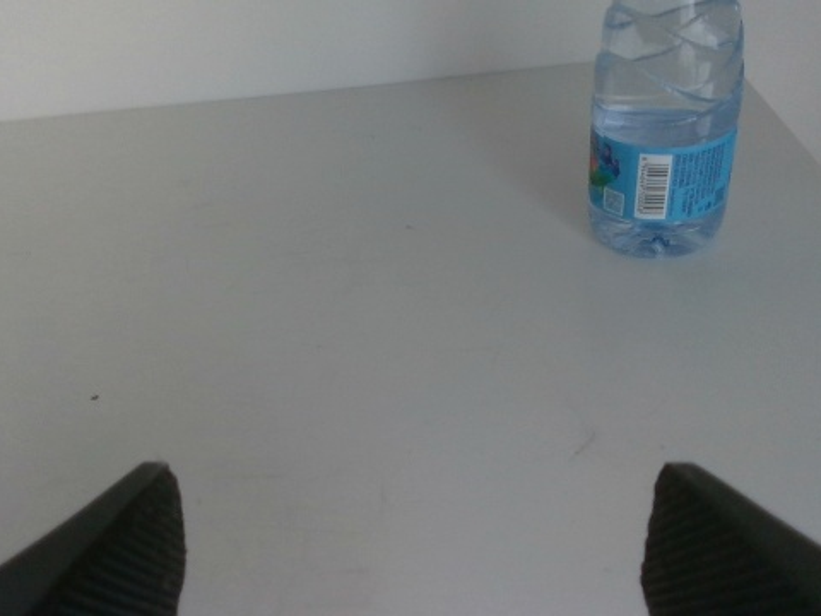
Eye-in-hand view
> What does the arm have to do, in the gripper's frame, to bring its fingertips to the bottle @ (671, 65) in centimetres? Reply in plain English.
Your fingertips get to the bottle @ (671, 65) if you move the hand 11.7 cm to the right, 5.3 cm up and 24.4 cm forward.
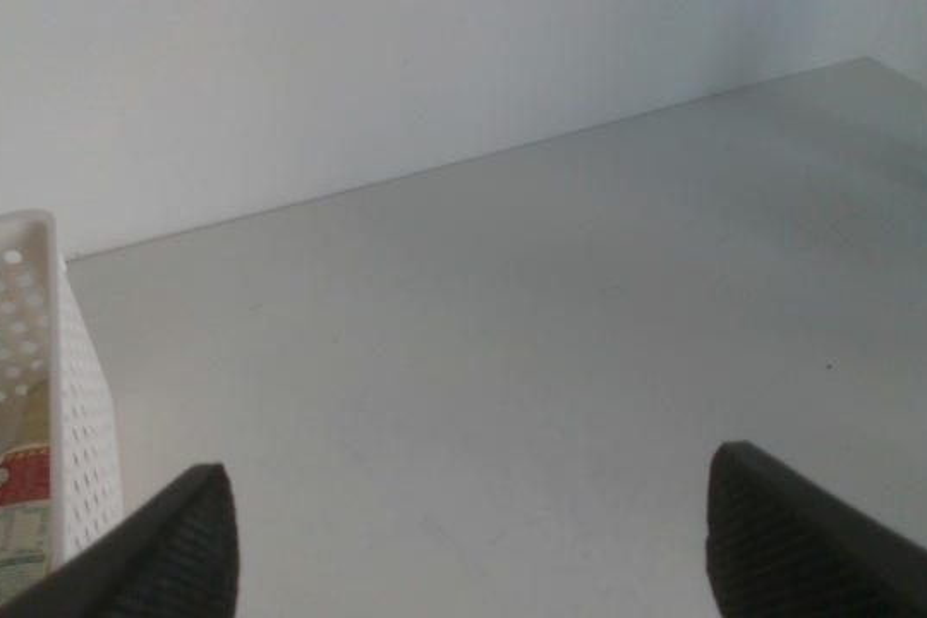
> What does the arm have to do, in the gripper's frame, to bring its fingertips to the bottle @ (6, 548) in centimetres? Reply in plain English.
Your fingertips get to the bottle @ (6, 548) if you move the hand 20.0 cm to the left, 14.9 cm down and 18.2 cm forward.
